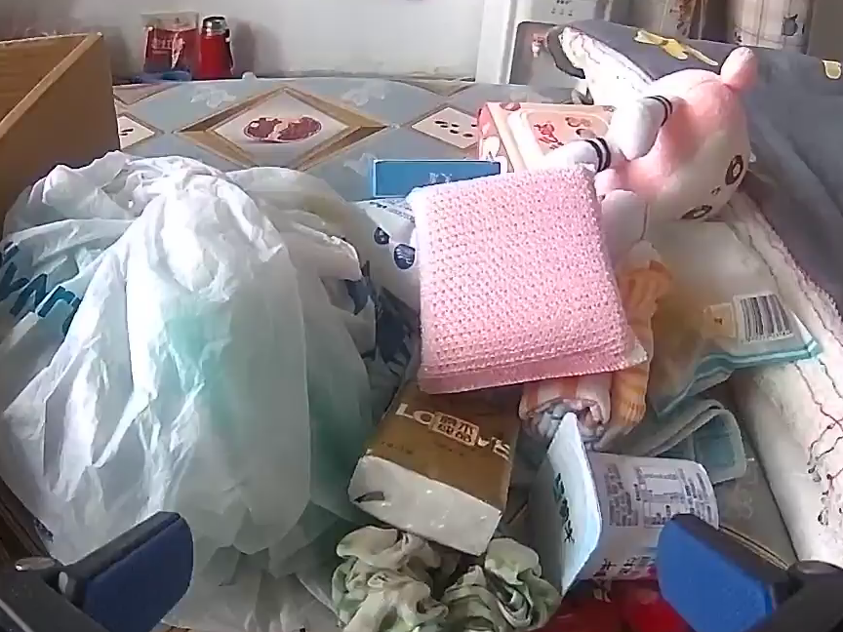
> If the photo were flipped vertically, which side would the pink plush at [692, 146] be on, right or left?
right
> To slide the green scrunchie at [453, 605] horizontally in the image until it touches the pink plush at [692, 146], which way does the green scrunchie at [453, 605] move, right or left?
right
